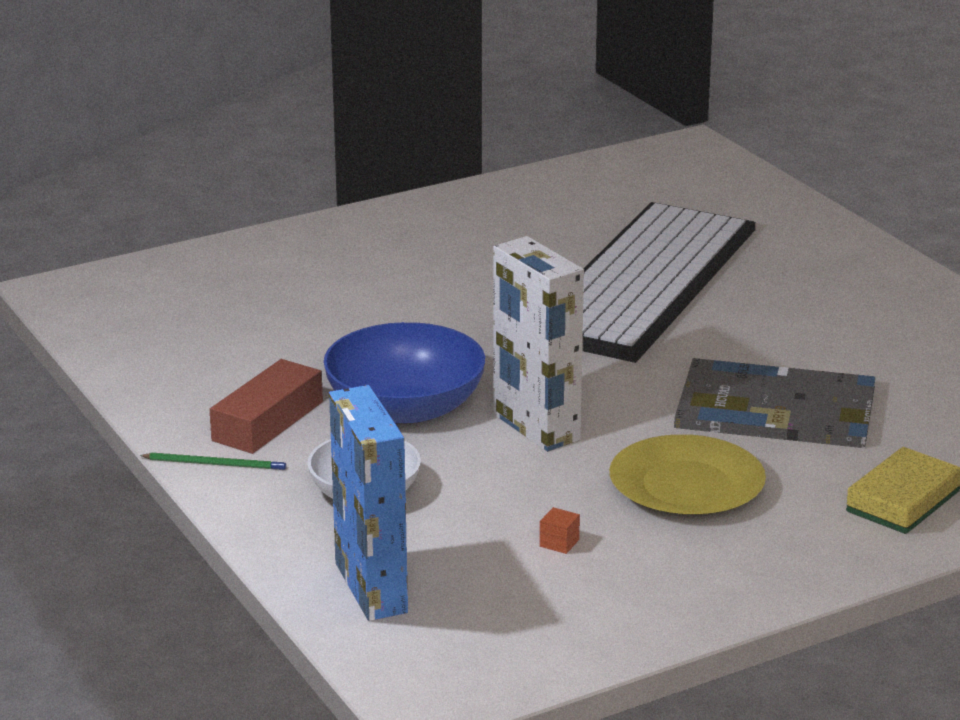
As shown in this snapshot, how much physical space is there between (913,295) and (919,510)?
47.7cm

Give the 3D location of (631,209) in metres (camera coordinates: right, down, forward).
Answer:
(0.178, -0.176, 2.744)

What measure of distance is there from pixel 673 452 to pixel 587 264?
1.347 ft

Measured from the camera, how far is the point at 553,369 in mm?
2206

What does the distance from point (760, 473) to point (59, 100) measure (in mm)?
3117

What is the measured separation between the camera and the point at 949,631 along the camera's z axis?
350.9 cm

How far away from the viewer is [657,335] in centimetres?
244.5

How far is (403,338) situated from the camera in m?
2.38

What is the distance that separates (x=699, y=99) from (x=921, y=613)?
6.449ft

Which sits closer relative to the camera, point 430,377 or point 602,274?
point 430,377

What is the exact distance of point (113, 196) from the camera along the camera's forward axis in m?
4.93

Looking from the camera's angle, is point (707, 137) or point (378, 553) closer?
point (378, 553)

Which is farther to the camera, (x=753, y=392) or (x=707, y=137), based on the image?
(x=707, y=137)

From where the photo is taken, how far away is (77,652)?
346.6 cm

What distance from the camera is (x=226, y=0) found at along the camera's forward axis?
531.5cm

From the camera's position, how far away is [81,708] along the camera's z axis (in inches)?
131.66

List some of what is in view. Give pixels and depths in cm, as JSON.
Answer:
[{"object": "box", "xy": [537, 342], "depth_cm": 220.5}]

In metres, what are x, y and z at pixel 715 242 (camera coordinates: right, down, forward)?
(0.264, -0.132, 2.622)
